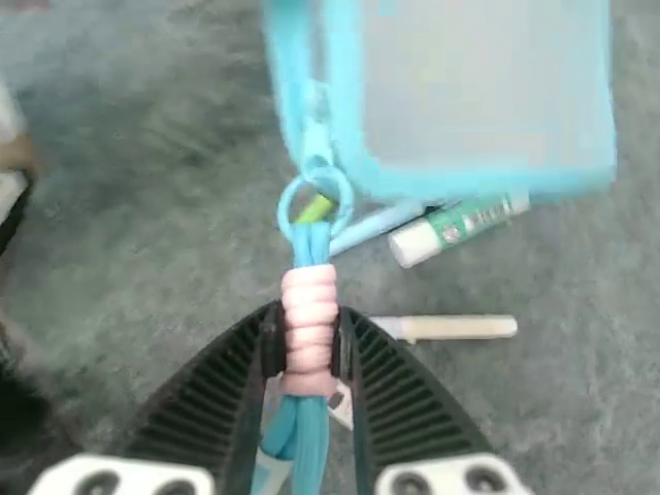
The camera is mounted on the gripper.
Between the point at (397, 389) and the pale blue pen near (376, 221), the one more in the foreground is the point at (397, 389).
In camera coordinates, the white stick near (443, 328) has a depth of 266 millimeters.
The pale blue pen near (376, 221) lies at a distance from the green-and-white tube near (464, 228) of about 48 millimeters.
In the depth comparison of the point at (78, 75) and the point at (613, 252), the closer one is the point at (78, 75).
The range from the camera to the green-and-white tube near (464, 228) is 253 millimeters.
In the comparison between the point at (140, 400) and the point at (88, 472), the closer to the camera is the point at (88, 472).
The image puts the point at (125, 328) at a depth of 241 millimeters.
